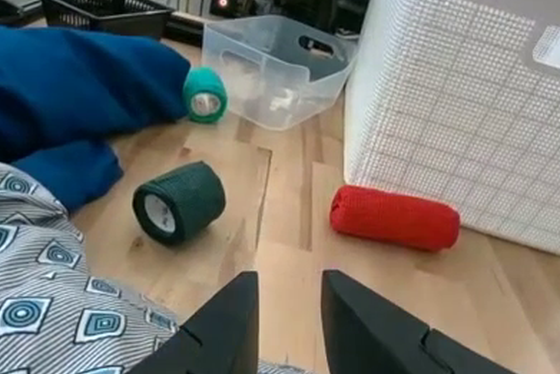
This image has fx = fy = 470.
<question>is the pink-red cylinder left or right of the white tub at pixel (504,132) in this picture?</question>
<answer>Left</answer>
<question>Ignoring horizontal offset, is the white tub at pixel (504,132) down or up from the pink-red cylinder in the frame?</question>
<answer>Up</answer>
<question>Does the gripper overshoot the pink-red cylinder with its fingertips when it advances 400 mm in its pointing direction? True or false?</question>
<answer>True</answer>
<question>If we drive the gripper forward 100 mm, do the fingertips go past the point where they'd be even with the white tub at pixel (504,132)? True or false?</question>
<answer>False</answer>
